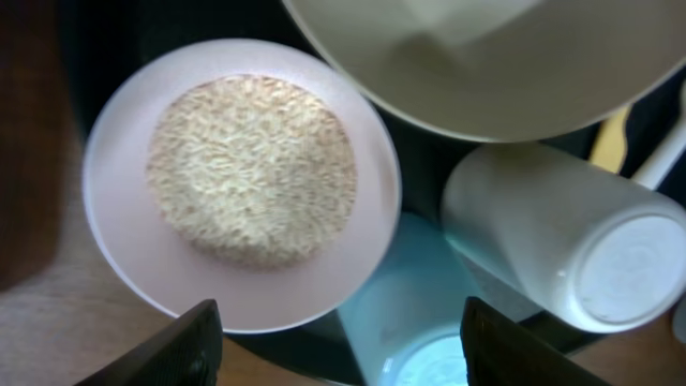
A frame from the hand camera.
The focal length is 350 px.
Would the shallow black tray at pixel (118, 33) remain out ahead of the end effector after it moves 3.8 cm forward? Yes
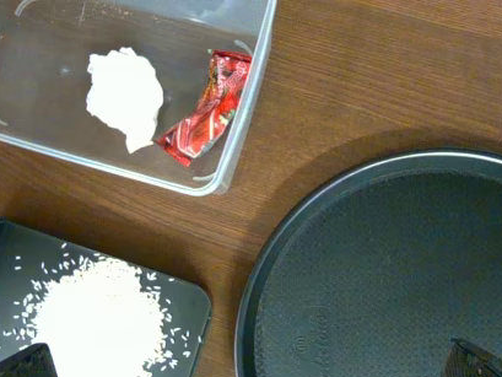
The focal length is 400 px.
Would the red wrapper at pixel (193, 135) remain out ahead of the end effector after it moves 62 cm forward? No
